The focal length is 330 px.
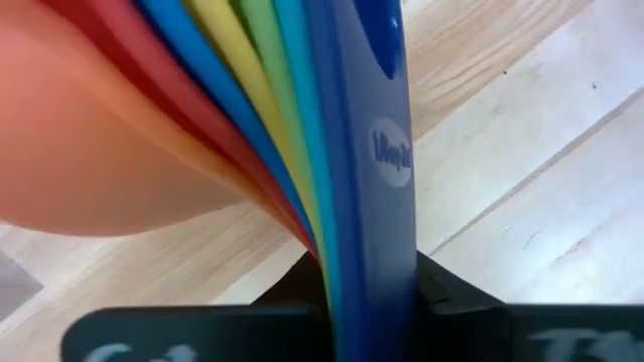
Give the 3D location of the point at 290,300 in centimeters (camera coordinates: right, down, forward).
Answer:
(-0.6, 2.2, 6.0)

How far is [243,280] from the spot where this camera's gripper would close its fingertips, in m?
0.049

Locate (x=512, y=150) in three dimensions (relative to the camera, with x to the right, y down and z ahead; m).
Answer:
(0.079, -0.014, 0.136)

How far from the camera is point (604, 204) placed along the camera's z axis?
0.494ft

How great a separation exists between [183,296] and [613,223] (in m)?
0.196

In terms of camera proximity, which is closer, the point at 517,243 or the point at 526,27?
the point at 526,27

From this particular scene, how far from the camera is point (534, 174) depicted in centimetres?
14.0

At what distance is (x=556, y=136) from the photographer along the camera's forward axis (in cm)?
13.8

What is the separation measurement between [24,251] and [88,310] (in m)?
0.029

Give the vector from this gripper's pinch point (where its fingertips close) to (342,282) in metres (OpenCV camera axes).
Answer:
(-0.007, 0.000, -0.046)

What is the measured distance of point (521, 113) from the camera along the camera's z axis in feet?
0.436

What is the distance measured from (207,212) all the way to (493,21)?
12.9 cm

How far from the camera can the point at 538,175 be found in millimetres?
141

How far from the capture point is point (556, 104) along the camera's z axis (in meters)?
0.135

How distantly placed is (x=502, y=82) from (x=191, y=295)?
0.485ft

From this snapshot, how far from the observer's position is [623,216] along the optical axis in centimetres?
15.4

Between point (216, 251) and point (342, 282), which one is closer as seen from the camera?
point (342, 282)

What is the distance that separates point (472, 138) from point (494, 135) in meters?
0.010

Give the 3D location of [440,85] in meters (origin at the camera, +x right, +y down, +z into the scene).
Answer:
(0.044, -0.038, 0.124)

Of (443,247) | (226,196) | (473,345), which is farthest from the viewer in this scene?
(443,247)

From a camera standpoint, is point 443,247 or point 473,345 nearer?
point 473,345

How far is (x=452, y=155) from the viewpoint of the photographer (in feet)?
0.431

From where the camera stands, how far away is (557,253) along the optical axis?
0.152 m

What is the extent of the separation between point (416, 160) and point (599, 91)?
87mm

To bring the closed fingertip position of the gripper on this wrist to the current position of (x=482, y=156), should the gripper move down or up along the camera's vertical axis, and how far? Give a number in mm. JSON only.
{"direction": "up", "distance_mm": 30}

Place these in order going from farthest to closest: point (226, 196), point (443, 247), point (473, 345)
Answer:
point (443, 247) → point (226, 196) → point (473, 345)

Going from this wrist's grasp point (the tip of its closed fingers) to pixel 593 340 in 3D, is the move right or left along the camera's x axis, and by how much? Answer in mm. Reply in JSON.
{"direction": "right", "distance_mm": 20}
